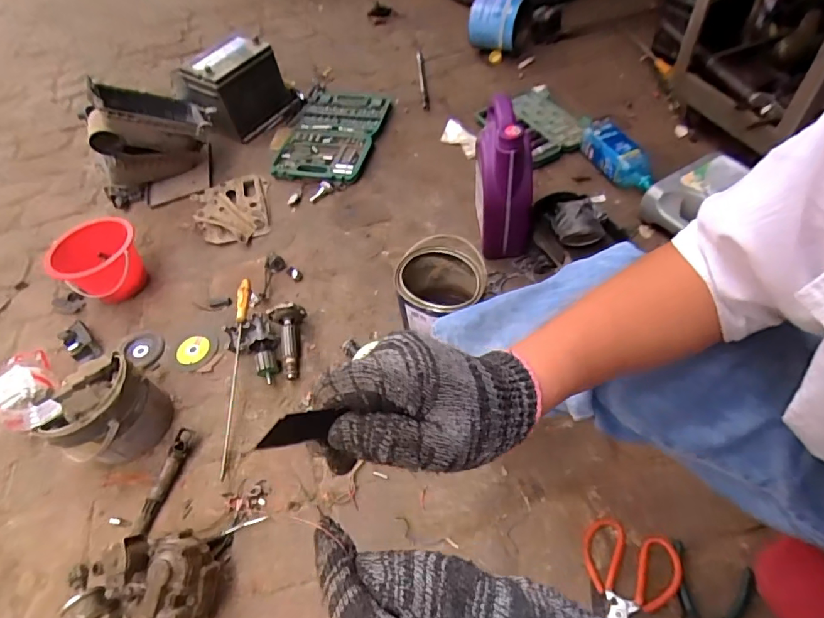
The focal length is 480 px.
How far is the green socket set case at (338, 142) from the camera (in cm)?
131.0
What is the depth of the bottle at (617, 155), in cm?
115.0
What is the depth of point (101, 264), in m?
0.959
